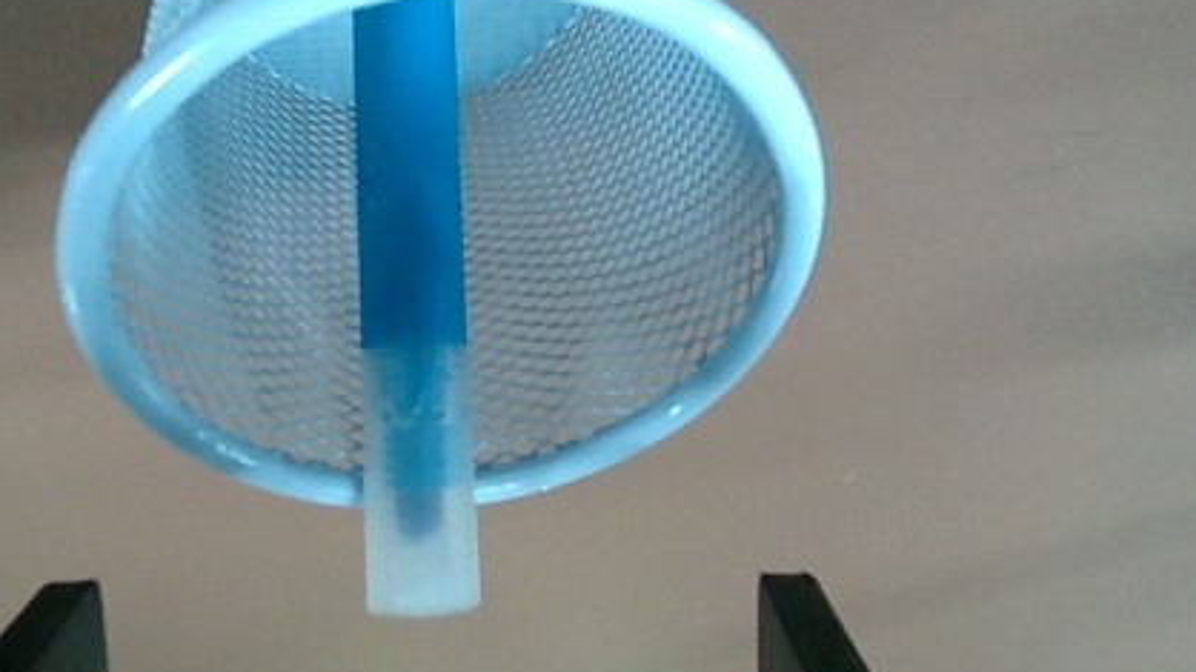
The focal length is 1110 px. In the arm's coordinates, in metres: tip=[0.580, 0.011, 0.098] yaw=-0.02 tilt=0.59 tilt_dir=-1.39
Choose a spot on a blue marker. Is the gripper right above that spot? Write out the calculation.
Blue marker: pixel (410, 158)
Where the gripper would land: (387, 166)
Gap right in the picture: about 0.003 m
Gap up in the picture: about 0.063 m
Picture right, in the arm's axes = (cos(yaw), sin(yaw)) = (cos(-0.02), sin(-0.02)) = (1.000, -0.020)
Picture up, in the arm's axes = (-sin(yaw), cos(yaw)) = (0.020, 1.000)
Move = gap right * picture right + gap up * picture up = 0.003 * (1.000, -0.020) + 0.063 * (0.020, 1.000) = (0.004, 0.063) m
New position = tip + move = (0.580, 0.011) + (0.004, 0.063) = (0.584, 0.074) m
Length of the move = sqrt(0.004^2 + 0.063^2) = 0.063 m
Lined up (within 0.02 m)? 0.063 >= 0.02, so no
